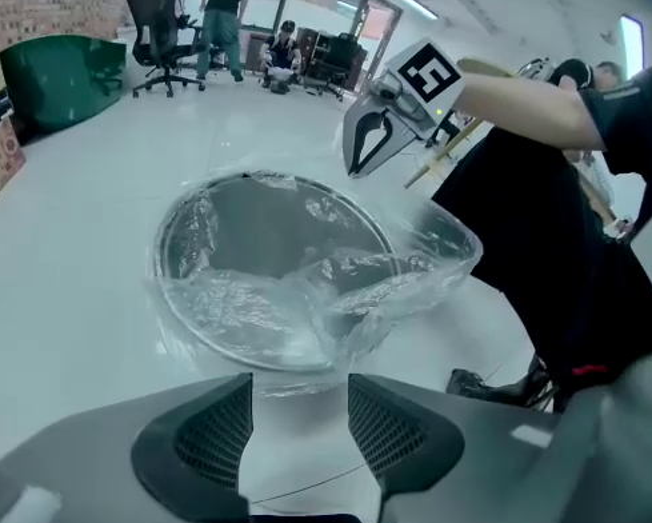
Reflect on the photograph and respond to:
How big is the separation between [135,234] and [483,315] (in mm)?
1327

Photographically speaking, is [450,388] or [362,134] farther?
[450,388]

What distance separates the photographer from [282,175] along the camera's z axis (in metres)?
0.256

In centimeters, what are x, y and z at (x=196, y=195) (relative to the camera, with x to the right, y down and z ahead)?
(-13.8, -7.5, 18.8)

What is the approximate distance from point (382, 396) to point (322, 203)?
0.248 metres

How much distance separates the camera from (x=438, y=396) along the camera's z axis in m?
0.058

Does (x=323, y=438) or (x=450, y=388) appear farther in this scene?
(x=450, y=388)

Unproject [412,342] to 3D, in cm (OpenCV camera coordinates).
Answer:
(25.9, 23.2, 55.0)

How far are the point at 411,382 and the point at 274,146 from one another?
1185 millimetres

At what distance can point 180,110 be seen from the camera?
3.287ft

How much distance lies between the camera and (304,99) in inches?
85.42

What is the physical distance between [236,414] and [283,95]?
9.331ft

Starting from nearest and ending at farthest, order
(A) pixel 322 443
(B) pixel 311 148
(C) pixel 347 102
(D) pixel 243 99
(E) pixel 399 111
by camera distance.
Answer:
(E) pixel 399 111 < (A) pixel 322 443 < (B) pixel 311 148 < (D) pixel 243 99 < (C) pixel 347 102

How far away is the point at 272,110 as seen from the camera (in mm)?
1454

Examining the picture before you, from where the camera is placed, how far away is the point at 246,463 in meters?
0.240

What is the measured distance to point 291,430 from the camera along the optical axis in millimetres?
309

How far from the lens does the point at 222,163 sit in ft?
2.414
